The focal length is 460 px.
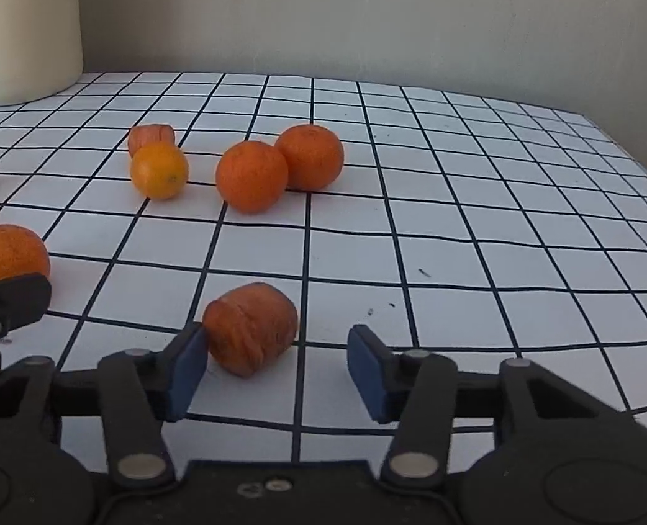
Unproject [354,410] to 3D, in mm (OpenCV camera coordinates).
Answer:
(12, 54, 164)

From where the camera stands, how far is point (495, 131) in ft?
1.318

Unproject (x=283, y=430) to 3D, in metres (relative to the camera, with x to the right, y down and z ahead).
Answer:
(-0.013, 0.059, 0.155)

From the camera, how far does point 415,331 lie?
199 millimetres

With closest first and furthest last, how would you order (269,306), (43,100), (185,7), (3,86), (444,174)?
1. (269,306)
2. (444,174)
3. (3,86)
4. (43,100)
5. (185,7)

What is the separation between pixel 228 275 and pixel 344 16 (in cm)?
37.3

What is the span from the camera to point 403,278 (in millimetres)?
227

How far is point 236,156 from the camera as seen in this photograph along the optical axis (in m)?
0.241

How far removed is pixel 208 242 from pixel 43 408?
0.171 metres

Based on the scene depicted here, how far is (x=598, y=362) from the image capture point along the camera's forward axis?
19.0 centimetres

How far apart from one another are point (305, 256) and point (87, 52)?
0.439 meters

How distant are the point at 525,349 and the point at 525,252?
0.079 meters

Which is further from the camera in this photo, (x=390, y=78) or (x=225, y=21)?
(x=390, y=78)

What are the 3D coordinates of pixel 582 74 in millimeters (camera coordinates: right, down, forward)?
(336, -229, 490)

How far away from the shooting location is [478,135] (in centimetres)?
38.8

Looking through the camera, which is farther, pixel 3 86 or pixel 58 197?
pixel 3 86

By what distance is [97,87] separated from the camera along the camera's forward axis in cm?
41.2

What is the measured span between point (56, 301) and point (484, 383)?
0.182 metres

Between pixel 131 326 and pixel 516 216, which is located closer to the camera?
pixel 131 326

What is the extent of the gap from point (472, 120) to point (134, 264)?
343mm

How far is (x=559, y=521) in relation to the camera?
1.83 inches

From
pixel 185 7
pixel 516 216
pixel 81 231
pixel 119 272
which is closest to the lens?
pixel 119 272

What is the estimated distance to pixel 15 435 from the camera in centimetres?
5.5
